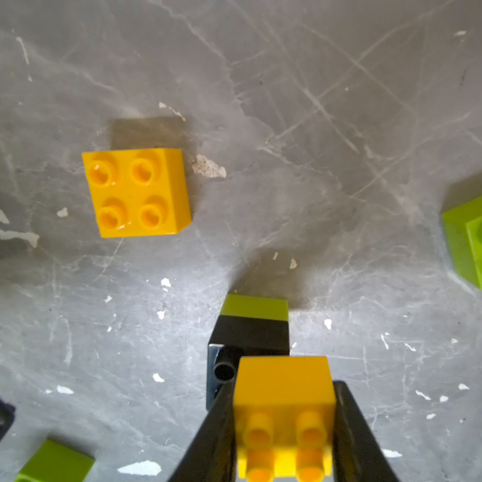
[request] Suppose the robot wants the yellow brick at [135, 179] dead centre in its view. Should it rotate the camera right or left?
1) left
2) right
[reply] 1
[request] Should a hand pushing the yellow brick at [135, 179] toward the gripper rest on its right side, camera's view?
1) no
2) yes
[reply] 1
